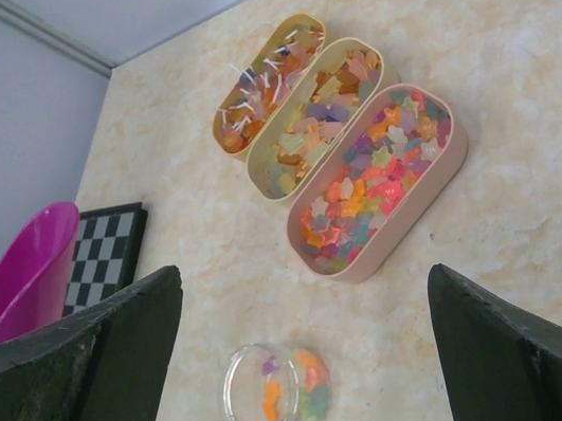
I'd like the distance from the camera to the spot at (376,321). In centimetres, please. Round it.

40 centimetres

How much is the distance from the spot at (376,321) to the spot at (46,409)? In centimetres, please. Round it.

36 centimetres

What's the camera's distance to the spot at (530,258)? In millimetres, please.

332 millimetres

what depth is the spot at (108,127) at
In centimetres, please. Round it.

91 centimetres

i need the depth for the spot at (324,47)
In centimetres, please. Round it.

50 centimetres

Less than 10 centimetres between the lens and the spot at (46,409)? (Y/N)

Y

